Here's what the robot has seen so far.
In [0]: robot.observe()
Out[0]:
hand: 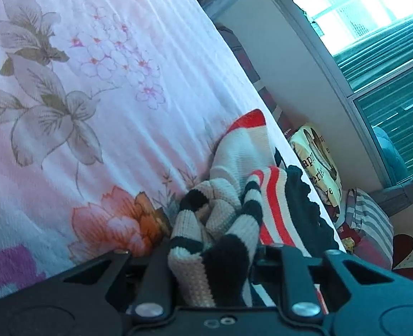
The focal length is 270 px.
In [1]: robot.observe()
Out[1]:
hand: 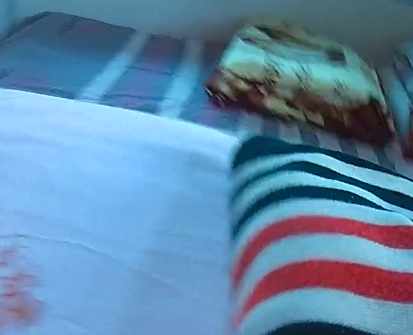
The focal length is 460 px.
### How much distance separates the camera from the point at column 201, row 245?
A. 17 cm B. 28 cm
B.

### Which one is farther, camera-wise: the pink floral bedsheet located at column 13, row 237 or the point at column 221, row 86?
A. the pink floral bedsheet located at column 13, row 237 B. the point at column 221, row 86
B.

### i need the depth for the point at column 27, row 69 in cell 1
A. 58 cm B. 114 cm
B.

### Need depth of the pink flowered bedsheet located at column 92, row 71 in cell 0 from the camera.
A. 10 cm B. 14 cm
B.

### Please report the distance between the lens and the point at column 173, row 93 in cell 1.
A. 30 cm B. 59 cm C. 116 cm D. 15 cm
C.

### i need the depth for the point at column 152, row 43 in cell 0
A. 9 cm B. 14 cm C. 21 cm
C.

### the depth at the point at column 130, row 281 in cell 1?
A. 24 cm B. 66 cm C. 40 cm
A.

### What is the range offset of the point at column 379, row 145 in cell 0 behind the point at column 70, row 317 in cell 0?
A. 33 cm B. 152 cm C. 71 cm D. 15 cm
B.

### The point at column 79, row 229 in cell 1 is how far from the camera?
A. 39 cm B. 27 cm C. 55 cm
B.

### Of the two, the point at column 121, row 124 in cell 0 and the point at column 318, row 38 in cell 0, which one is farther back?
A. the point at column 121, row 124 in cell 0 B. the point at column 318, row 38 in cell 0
B.

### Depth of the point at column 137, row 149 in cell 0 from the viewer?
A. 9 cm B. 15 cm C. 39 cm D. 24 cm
B.

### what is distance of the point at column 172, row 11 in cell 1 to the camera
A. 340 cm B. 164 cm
B.

